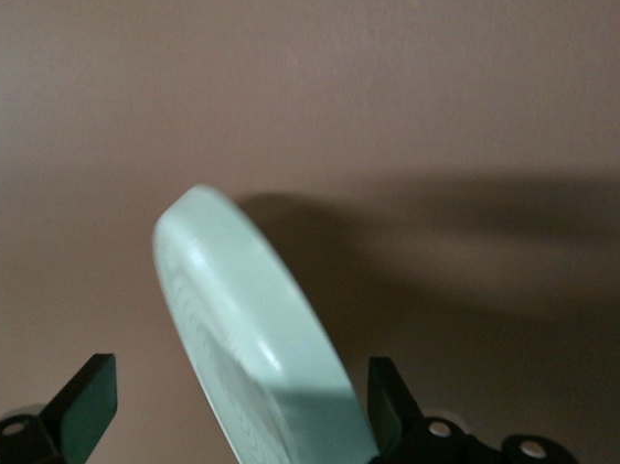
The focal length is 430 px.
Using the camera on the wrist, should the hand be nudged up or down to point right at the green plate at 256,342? up
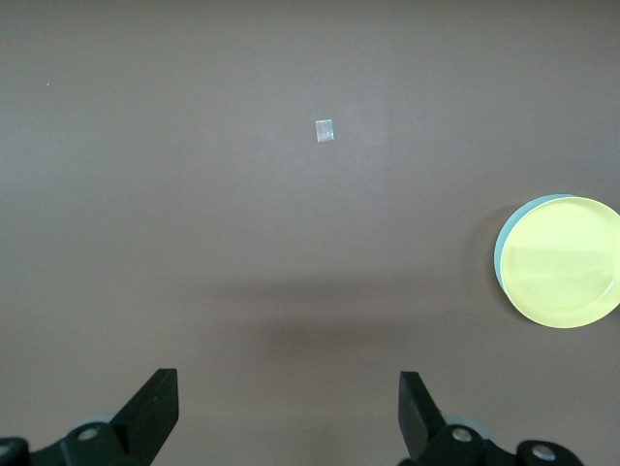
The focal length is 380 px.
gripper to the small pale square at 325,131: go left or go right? right
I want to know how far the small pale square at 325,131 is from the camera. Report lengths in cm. 54.0
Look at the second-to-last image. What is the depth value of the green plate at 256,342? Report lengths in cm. 12.7
